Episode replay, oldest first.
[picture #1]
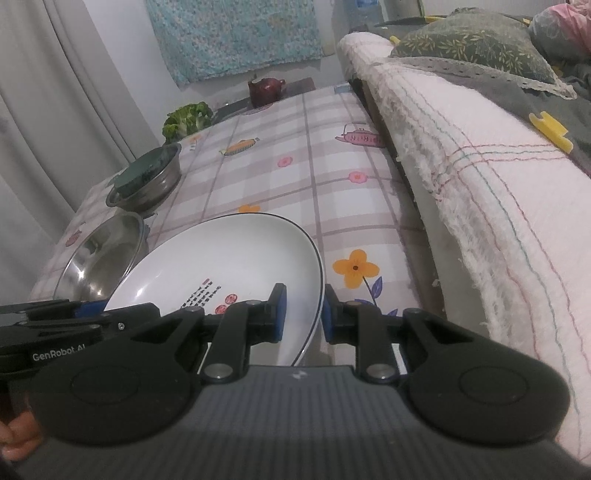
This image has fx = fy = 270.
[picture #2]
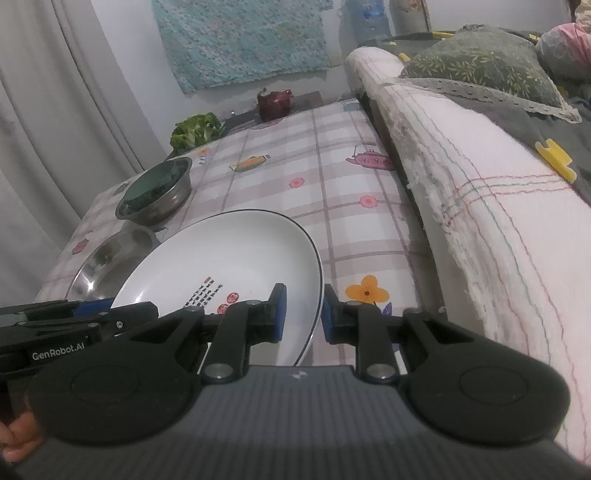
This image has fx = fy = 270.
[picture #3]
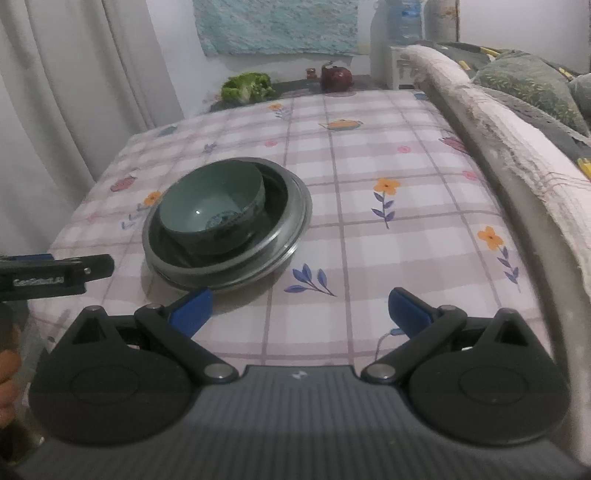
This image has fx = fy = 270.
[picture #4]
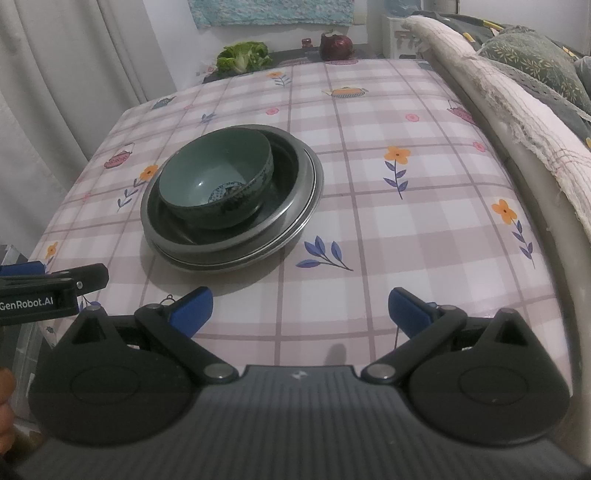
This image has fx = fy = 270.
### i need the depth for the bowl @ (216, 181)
0.298 m

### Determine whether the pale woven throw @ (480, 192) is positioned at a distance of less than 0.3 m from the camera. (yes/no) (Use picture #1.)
yes

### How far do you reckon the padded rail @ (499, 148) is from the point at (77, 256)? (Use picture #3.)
0.691 m

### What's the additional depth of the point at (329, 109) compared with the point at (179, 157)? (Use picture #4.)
0.140 m

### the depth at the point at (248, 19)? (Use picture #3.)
1.651 m

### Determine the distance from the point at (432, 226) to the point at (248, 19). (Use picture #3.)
2.143 m

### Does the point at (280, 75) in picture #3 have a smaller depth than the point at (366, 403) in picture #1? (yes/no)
no

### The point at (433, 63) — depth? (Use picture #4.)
0.521 m

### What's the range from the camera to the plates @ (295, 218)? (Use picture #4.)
0.225 m

